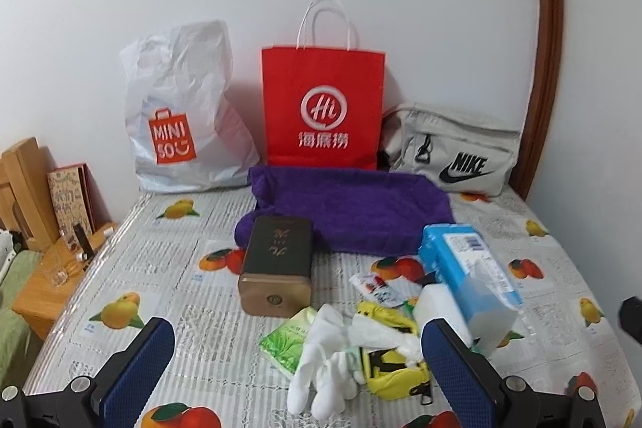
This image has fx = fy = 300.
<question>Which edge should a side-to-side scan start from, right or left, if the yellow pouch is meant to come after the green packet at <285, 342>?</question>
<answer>Left.</answer>
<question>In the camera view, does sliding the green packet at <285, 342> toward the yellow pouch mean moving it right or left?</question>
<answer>Right.</answer>
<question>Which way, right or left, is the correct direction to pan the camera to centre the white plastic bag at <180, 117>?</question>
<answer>Left.</answer>
